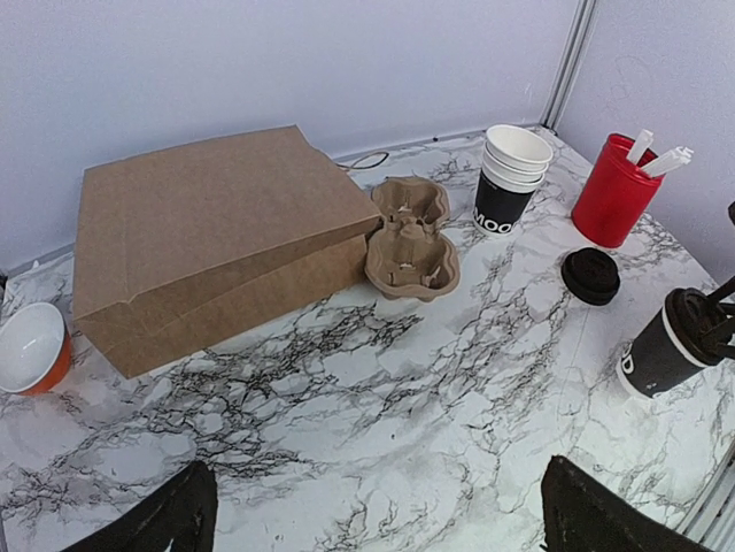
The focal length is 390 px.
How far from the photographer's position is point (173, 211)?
36.2cm

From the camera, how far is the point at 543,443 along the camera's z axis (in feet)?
1.16

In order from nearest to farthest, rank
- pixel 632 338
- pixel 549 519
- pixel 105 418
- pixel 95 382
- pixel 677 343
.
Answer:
1. pixel 549 519
2. pixel 677 343
3. pixel 105 418
4. pixel 95 382
5. pixel 632 338

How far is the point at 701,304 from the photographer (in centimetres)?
29.2

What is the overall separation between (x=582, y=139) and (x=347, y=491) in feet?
2.87

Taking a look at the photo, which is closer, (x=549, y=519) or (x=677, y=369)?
(x=549, y=519)

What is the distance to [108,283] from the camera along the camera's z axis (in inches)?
11.64

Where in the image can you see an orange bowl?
(32, 345)

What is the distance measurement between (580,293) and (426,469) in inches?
12.28

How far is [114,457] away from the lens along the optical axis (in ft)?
1.00

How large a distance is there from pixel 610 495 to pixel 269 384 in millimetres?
354

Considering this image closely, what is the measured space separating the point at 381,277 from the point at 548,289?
23.0 centimetres

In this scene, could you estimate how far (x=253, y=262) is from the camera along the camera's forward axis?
34.0 centimetres

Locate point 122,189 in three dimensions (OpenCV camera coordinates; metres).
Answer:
(-0.297, -0.111, 0.382)

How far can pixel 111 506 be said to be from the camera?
27.4 cm

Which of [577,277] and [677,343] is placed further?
[577,277]

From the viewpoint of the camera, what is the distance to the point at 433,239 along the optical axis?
47.2 cm

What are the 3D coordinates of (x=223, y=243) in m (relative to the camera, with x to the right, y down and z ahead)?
(-0.138, -0.037, 0.336)
